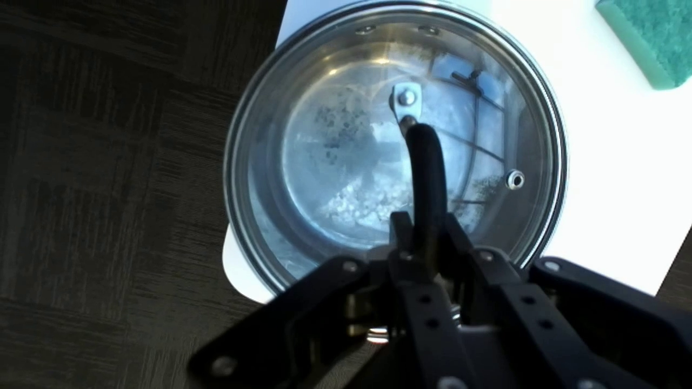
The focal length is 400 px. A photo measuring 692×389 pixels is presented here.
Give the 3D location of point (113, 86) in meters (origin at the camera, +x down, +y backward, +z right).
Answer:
(-0.230, -0.837, -0.497)

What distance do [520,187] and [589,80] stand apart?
0.14 meters

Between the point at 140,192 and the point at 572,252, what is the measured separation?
85.9cm

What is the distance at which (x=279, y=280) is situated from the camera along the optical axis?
20.5cm

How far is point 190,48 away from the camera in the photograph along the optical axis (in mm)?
832

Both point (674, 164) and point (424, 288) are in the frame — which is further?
point (674, 164)

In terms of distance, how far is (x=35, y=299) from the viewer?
3.026 feet

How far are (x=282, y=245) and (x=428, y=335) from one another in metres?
0.14

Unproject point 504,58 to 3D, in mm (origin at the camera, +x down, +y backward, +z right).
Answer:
(-69, -200, 78)

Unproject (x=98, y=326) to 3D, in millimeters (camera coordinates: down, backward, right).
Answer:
(312, -946, -599)

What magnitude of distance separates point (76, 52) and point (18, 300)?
0.58 m

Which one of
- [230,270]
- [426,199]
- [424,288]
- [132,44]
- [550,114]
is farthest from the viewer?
[132,44]

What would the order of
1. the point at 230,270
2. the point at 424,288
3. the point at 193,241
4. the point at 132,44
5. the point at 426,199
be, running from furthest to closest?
the point at 193,241 → the point at 132,44 → the point at 230,270 → the point at 426,199 → the point at 424,288

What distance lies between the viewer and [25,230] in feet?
2.91

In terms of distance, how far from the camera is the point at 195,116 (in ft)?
2.83

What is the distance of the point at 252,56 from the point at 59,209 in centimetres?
54.7

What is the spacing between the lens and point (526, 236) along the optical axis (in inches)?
8.46

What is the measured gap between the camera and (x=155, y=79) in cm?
84.0

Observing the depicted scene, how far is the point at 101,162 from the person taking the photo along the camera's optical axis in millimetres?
867

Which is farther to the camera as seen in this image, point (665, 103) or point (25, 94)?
point (25, 94)

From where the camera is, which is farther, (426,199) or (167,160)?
(167,160)

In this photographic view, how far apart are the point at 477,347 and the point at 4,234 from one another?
113.0 cm

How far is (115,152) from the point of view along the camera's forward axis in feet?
2.83
